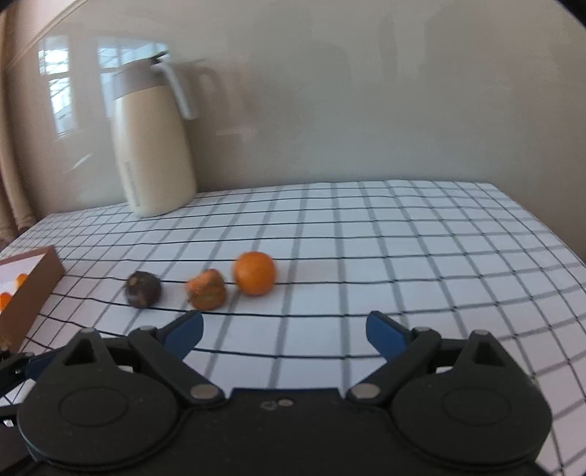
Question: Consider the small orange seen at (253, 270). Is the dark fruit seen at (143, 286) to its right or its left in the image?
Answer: left

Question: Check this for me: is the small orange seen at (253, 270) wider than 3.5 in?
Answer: No.

